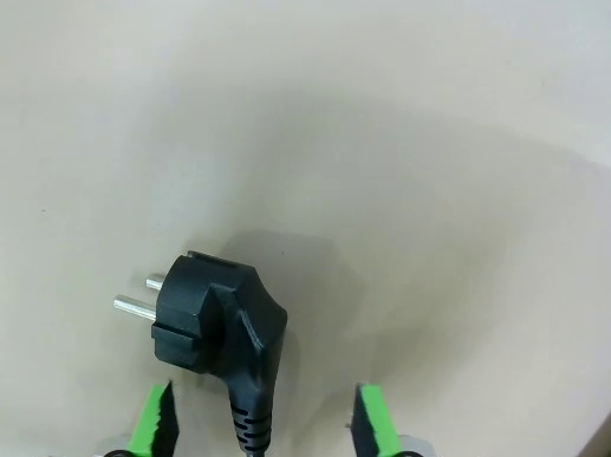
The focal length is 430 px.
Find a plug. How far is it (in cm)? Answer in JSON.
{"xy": [218, 325], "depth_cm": 12.1}
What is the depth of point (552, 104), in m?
0.125
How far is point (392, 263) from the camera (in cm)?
14.6
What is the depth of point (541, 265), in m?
0.144
